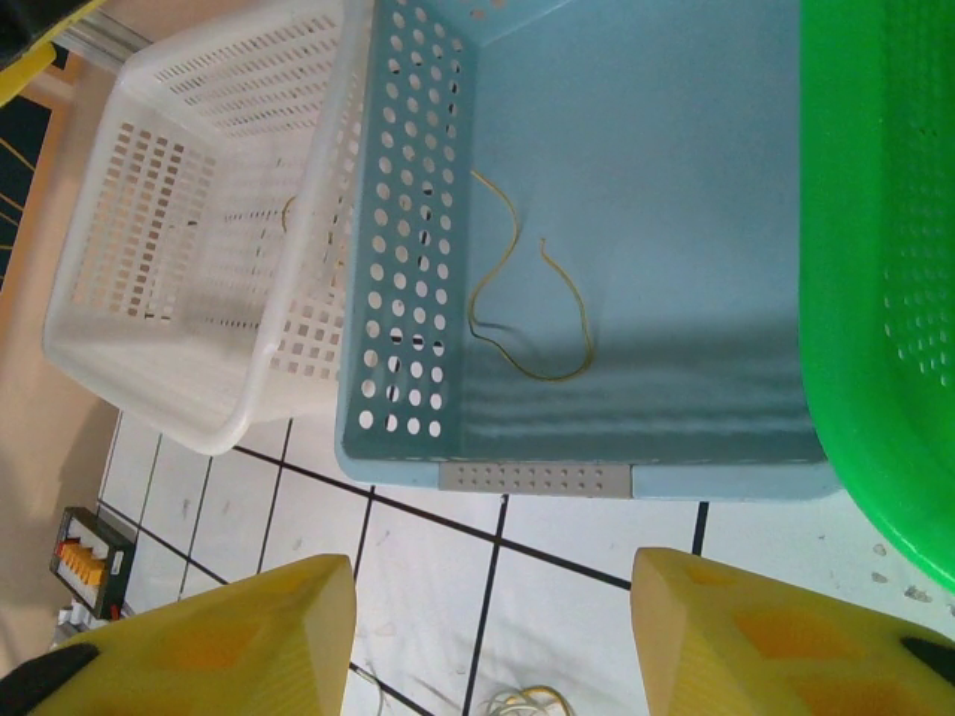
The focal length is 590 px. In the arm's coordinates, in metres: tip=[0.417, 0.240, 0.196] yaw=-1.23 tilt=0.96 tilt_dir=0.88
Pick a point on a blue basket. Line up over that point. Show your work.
Blue basket: at (672, 224)
Going straight down, the gripper lands at: (763, 562)
Offset right in the picture ≈ -0.015 m
Offset up in the picture ≈ 0.151 m
Picture right, in the arm's axes = (cos(yaw), sin(yaw)) = (cos(-1.23), sin(-1.23)) = (0.334, -0.942)
Picture up, in the arm's axes = (-sin(yaw), cos(yaw)) = (0.942, 0.334)
Move = offset right × picture right + offset up × picture up = -0.015 × (0.334, -0.942) + 0.151 × (0.942, 0.334) = (0.137, 0.065) m
Goal = tip + move = (0.417, 0.240) + (0.137, 0.065) = (0.554, 0.305) m
Distance to move = √(0.137² + 0.065²) = 0.152 m
Lined up already (within 0.02 m)? 0.152 ≥ 0.02, so no
